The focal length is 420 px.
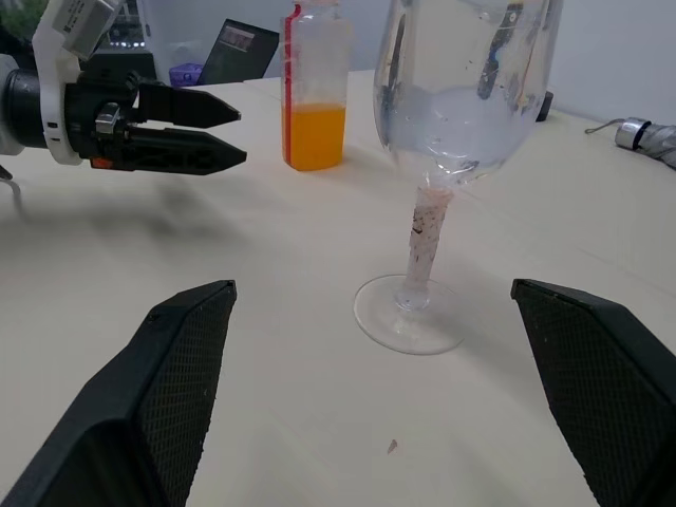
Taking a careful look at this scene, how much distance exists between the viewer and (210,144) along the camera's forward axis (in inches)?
10.46

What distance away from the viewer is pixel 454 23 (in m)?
0.144

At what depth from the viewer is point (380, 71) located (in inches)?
6.78

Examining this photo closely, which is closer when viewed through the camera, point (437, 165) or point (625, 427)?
point (625, 427)

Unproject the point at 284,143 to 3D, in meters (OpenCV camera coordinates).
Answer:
(-0.047, -0.111, 0.409)

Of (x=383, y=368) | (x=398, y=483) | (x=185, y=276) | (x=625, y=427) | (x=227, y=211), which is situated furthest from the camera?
(x=227, y=211)

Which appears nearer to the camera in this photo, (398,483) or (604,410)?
(604,410)

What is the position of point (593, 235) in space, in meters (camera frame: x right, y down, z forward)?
(0.211, -0.017, 0.333)

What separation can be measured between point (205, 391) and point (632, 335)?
0.077 metres

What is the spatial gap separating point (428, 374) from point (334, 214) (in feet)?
0.555

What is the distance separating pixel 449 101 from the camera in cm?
15.6

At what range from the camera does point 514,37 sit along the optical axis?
14.7 cm

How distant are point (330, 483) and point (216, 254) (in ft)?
0.571

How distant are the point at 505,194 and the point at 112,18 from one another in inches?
13.39

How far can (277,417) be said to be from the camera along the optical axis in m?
0.181

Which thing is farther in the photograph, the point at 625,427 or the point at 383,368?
the point at 383,368

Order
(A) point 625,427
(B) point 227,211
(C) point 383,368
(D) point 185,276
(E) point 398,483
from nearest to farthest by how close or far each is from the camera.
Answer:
(A) point 625,427, (E) point 398,483, (C) point 383,368, (D) point 185,276, (B) point 227,211

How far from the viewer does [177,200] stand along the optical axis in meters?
0.351

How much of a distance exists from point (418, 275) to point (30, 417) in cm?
19.2

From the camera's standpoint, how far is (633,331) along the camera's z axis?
70 millimetres

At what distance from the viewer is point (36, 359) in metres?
0.203

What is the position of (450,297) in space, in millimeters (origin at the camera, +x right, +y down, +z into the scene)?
(73, 26, 258)

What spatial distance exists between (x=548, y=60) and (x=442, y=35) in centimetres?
5.1
